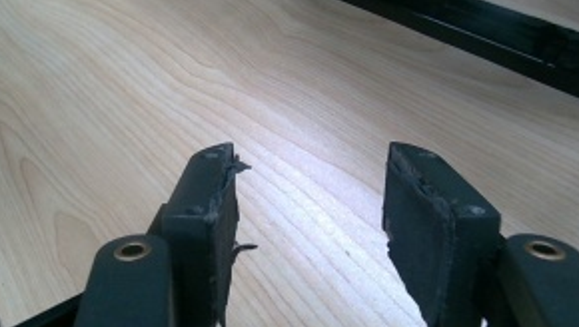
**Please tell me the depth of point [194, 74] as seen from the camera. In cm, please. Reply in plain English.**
28.3 cm from the camera.

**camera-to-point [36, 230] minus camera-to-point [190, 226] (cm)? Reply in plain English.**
I'd say 17.4 cm.

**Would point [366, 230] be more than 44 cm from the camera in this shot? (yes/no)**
no

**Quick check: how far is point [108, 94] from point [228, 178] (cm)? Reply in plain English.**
Looks like 23.8 cm.

